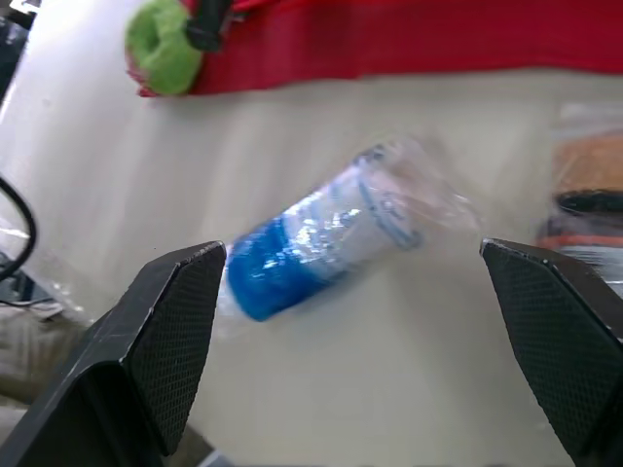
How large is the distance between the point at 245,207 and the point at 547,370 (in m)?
0.15

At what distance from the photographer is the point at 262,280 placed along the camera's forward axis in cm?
14.6

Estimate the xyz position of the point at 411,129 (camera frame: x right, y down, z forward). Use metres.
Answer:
(0.039, -0.039, 0.146)

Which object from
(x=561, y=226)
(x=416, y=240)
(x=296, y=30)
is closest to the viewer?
(x=561, y=226)

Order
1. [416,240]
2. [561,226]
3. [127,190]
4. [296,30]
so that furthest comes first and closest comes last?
[127,190] > [296,30] > [416,240] > [561,226]

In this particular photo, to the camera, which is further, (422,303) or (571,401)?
(422,303)

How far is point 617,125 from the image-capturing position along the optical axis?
10.3 centimetres

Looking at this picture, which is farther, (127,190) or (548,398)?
(127,190)

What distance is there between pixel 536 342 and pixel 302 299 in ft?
0.29

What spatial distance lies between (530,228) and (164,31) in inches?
9.40

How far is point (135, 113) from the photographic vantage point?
0.29 meters

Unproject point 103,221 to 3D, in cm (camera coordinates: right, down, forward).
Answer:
(-15.0, -0.8, 27.5)

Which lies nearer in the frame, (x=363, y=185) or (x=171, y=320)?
(x=171, y=320)

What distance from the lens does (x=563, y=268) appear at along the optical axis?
71 millimetres

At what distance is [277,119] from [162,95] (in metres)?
0.12

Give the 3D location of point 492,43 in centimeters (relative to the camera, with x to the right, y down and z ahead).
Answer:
(6.4, -6.7, 13.4)

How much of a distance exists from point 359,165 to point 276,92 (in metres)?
0.09

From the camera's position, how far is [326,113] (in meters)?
0.18

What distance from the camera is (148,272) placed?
72mm

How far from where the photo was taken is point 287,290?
145 mm

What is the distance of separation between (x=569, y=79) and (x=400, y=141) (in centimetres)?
5.7

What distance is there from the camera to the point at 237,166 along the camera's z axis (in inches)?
8.03

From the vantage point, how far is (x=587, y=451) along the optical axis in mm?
63
